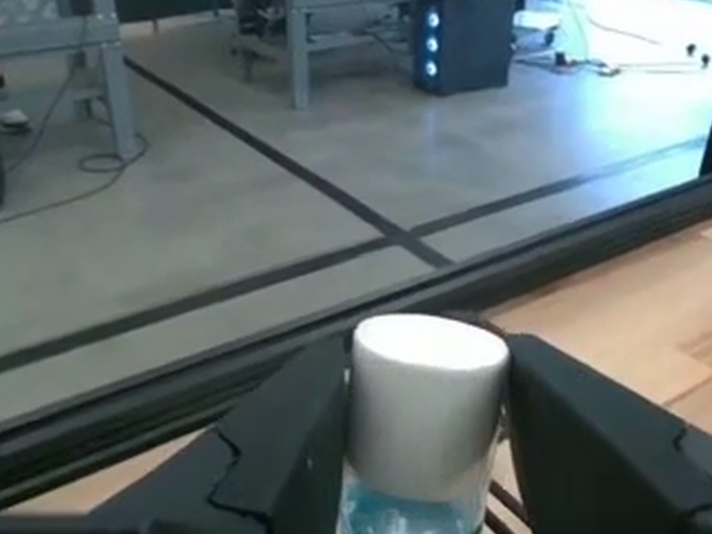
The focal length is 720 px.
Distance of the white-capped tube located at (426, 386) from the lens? 0.10 metres
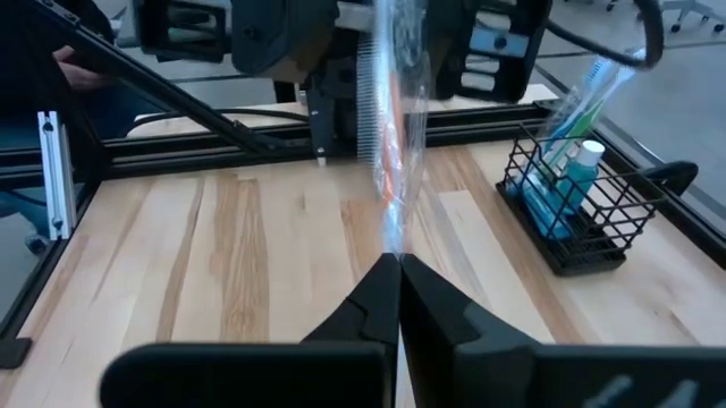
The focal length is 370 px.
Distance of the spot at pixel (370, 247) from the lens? 0.42 metres
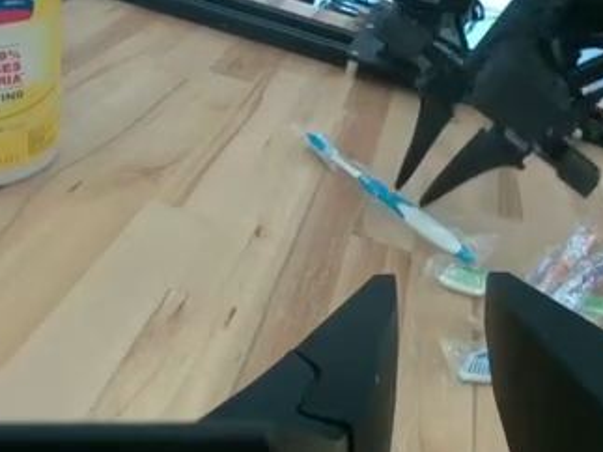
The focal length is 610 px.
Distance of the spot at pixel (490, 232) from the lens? 0.45 metres
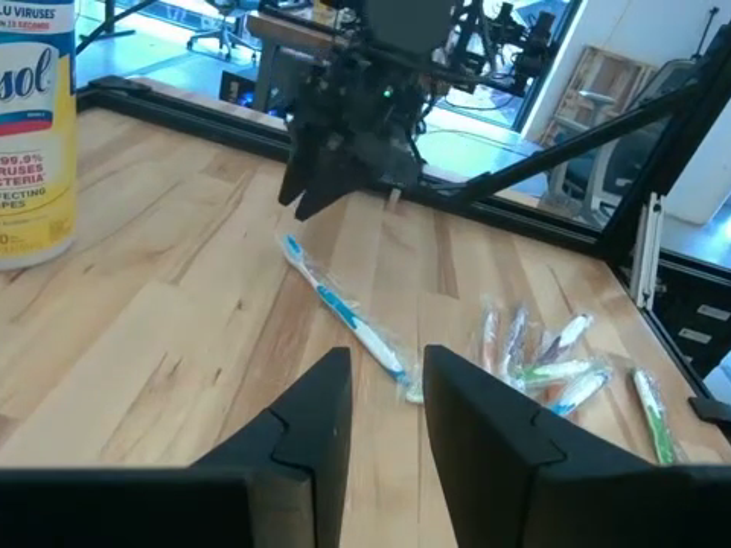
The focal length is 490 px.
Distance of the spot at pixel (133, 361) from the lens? 0.31 metres
